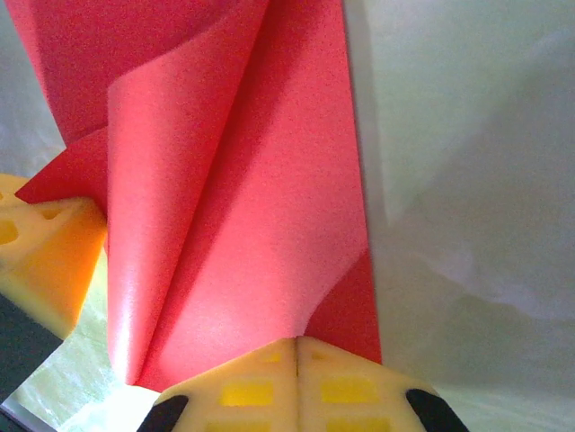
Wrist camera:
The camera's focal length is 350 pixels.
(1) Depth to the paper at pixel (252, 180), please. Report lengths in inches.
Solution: Looks like 3.1 inches.
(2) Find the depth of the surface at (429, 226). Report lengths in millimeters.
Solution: 65 millimeters.
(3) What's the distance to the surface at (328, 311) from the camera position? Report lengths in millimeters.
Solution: That's 83 millimeters.
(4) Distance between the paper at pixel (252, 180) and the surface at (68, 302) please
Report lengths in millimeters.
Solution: About 67 millimeters apart.
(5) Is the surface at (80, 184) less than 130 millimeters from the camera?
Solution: yes
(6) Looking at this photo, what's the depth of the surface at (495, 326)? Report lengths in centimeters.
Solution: Around 6.6 centimeters.
